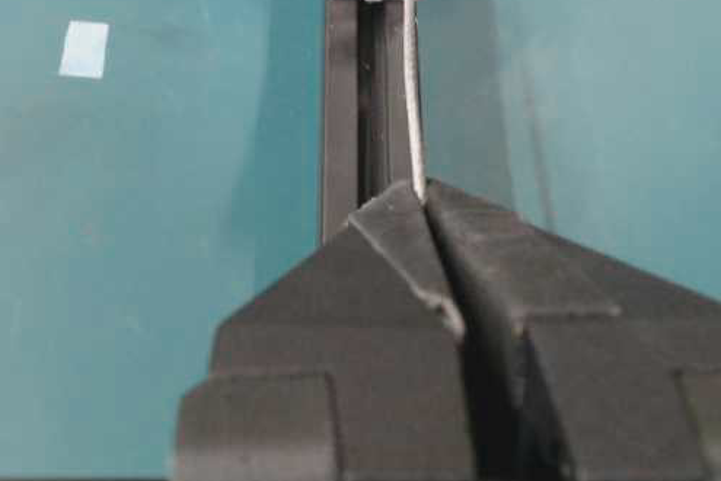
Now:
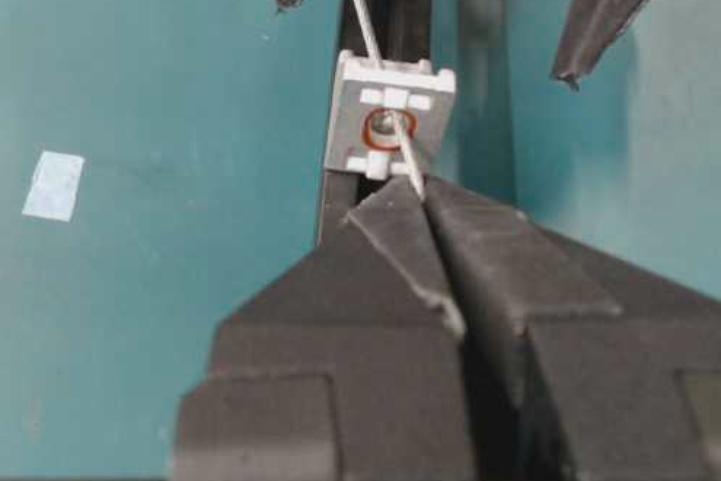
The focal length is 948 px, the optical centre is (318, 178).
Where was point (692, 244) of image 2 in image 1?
[661, 63]
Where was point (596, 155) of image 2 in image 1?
out of view
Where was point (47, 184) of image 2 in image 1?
[78, 48]
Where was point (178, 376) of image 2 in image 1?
[210, 199]
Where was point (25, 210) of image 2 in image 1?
[60, 71]
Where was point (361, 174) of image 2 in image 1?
out of view
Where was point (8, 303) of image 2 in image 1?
[53, 150]
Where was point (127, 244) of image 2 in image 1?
[154, 94]
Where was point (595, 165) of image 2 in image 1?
[569, 3]
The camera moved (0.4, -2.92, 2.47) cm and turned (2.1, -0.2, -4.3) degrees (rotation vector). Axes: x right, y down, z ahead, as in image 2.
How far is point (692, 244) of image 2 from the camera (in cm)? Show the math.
Match in image 1: (661, 63)
Lens distortion: small
Without the rotation = (661, 63) rotated by (-2.1, 0.2, 4.3) degrees = (670, 124)
Parallax in y = 124 − 244 = -120 px
Pixels from centre = 124 − 178 = -54 px
Depth = (focal length × move down − pixels from centre × move ahead) ÷ parallax = (948 × (-2.92) − (-54) × 2.47) ÷ (-120) = (-2768.16 − (-133.38)) ÷ (-120) = -2634.78 ÷ (-120) = 22.0 cm
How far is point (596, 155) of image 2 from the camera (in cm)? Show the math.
Match in image 1: out of view, so can't triangulate
Depth ≈ 23.4 cm
